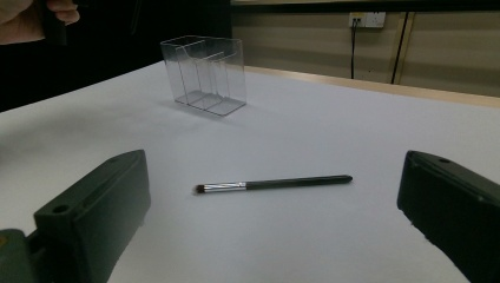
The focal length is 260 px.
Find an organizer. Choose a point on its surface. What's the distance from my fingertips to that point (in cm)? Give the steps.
Where the fingertips would meet: pixel (269, 156), depth: about 11.2 cm
Organizer: pixel (203, 59), depth: about 35.1 cm
Forward = object depth - fingertip depth = 35.1 - 11.2 = 23.9 cm
Right of the fingertips: about -7.2 cm
Down from the fingertips: about -11.9 cm
Straight-line distance = sqrt(forward^2 + right^2 + down^2) = sqrt(23.9^2 + (-7.2)^2 + (-11.9)^2) = 27.7 cm
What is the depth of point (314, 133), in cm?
32.6
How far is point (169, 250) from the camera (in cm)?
19.8
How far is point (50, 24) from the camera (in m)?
0.34
